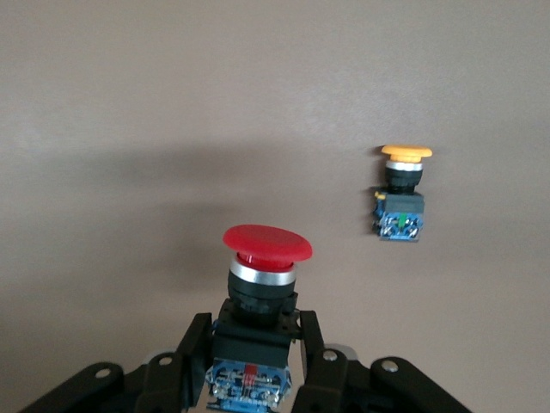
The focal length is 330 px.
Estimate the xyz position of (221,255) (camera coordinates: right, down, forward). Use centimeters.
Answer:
(-5.2, 4.5, 31.0)

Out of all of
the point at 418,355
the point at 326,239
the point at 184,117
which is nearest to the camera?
the point at 184,117

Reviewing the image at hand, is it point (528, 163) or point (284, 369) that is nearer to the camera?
point (284, 369)

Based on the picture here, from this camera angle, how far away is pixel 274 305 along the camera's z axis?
0.459 ft

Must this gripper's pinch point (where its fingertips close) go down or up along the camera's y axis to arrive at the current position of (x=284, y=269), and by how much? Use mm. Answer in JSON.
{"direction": "up", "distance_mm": 34}

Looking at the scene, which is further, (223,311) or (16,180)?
(16,180)

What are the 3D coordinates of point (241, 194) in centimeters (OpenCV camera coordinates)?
(-3.1, -1.2, 29.8)

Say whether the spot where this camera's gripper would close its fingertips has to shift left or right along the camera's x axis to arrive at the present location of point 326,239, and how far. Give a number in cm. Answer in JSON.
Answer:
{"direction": "right", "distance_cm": 5.7}

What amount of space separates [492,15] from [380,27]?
90 millimetres

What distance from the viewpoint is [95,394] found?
3.85 inches

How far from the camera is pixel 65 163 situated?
293 mm

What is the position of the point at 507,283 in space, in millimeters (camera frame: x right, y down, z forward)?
(219, 72, 313)

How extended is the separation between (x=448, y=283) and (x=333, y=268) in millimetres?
111

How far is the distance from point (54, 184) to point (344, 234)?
0.266 m

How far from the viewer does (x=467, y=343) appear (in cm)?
32.7

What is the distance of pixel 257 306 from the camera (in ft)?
0.454

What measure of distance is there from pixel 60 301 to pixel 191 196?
0.169m

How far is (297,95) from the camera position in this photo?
280 millimetres

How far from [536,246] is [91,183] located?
412 mm

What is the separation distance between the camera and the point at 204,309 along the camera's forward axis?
0.322m

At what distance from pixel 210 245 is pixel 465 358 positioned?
0.277 metres

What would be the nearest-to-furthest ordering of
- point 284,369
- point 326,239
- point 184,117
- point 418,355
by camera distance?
point 284,369
point 184,117
point 326,239
point 418,355

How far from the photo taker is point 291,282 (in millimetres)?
143

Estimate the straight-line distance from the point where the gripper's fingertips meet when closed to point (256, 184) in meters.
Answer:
0.155

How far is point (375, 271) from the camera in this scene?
31.2 centimetres

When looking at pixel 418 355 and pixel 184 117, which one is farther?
pixel 418 355

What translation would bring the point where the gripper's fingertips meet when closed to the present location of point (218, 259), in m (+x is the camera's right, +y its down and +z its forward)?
(-0.044, -0.012, 0.147)
